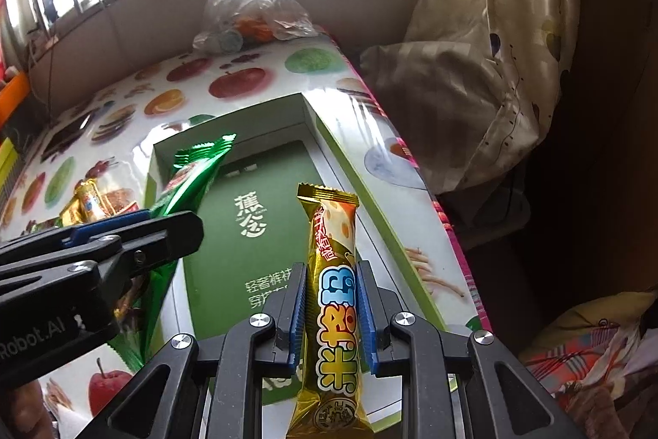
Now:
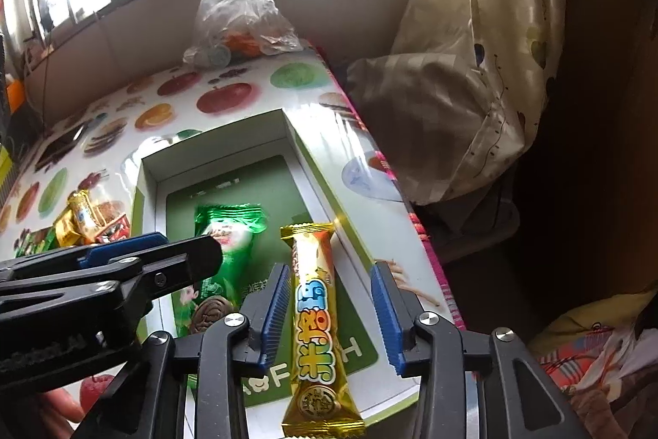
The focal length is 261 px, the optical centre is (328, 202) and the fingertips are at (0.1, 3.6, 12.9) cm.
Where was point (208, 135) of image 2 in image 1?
[221, 120]
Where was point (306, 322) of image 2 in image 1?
[333, 320]
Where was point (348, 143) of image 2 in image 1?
[366, 130]
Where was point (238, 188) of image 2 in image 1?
[256, 174]
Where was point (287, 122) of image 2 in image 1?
[306, 106]
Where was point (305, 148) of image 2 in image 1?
[328, 133]
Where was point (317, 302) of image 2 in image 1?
[346, 296]
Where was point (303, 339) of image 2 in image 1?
[327, 341]
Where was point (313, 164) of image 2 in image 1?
[337, 148]
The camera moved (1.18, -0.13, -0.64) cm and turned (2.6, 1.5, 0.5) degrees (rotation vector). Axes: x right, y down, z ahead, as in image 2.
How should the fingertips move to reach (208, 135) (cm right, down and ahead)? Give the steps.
In image 1: (221, 120)
Lens distortion: too large to triangulate
Depth: about 21.8 cm
Right of the camera: about -11.1 cm
Down from the camera: about -6.2 cm
Offset = (right, down, depth) - fingertips = (-11.1, -6.2, 21.8) - (0.1, 3.6, 12.9) = (-11.2, -9.8, 8.9) cm
If I closed now, would that point be between the fingertips? no
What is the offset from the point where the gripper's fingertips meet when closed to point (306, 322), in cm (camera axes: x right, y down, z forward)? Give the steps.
In image 1: (333, 320)
Lens distortion: too large to triangulate
Depth: about 11.8 cm
Right of the camera: about -1.1 cm
Down from the camera: about 5.9 cm
Offset = (right, down, depth) - fingertips = (-1.1, 5.9, 11.8) - (0.1, 3.6, 12.9) = (-1.2, 2.3, -1.1) cm
If I closed now, would that point be between the fingertips? no
